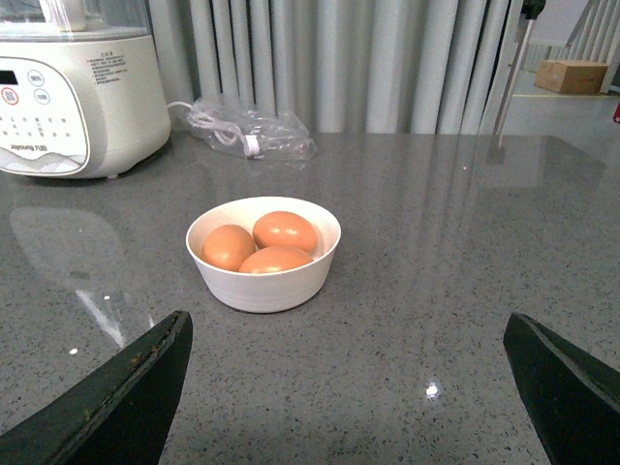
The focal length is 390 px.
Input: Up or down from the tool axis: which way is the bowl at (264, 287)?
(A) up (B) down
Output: B
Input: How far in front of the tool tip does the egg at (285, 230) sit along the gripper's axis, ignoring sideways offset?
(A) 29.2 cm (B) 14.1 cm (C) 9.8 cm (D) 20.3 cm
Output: D
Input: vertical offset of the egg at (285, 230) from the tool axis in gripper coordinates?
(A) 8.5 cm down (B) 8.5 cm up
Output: A
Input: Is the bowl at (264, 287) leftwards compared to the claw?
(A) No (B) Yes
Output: B
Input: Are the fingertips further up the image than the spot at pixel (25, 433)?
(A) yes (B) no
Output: A
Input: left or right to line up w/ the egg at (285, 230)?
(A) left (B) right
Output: A
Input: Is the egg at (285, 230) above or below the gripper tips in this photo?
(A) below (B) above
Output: B
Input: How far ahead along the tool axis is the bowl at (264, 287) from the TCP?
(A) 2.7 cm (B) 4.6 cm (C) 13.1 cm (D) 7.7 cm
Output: C
